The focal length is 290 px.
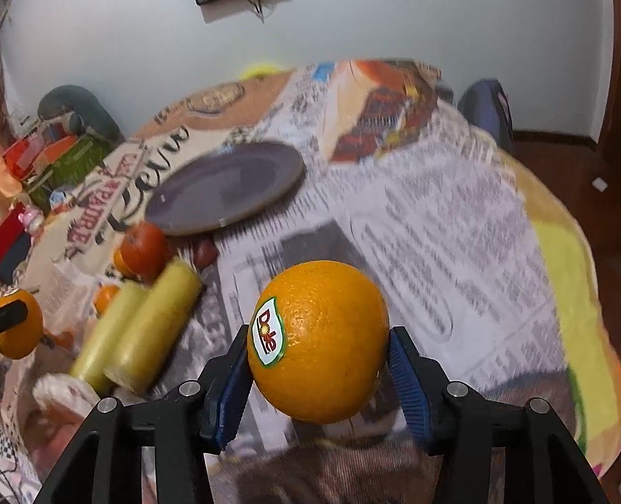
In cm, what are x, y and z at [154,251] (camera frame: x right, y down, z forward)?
(-13.9, -0.2, 23.4)

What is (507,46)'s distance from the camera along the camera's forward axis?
3.092 feet

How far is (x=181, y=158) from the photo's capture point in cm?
43.5

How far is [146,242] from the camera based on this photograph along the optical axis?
9.00 inches

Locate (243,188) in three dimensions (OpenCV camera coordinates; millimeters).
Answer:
(-77, -73, 322)

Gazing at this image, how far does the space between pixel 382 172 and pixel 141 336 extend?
26.5 centimetres

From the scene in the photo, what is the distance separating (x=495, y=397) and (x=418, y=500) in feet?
0.237

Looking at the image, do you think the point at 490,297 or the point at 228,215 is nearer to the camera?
the point at 490,297

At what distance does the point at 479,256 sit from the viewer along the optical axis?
0.197 m

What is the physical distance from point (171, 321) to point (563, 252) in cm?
34.0

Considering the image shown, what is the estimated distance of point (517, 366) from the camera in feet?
0.438

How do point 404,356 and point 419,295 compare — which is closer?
point 404,356

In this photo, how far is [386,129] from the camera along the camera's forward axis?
35.5 centimetres

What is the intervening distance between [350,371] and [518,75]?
5.766 feet

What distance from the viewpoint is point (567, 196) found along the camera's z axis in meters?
0.992

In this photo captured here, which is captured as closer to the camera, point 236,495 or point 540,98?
point 236,495

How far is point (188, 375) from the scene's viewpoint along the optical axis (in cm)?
17.2
